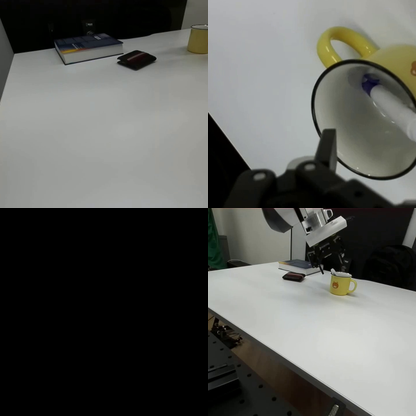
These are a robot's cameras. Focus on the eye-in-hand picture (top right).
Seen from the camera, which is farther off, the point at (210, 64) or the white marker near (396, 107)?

the point at (210, 64)

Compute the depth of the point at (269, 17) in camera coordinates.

approximately 35.4 centimeters

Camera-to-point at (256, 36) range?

approximately 38.2 centimeters

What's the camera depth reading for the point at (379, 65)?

approximately 18.0 centimeters

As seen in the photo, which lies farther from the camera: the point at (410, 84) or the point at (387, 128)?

the point at (387, 128)

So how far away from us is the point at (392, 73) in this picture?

approximately 17.7 centimeters

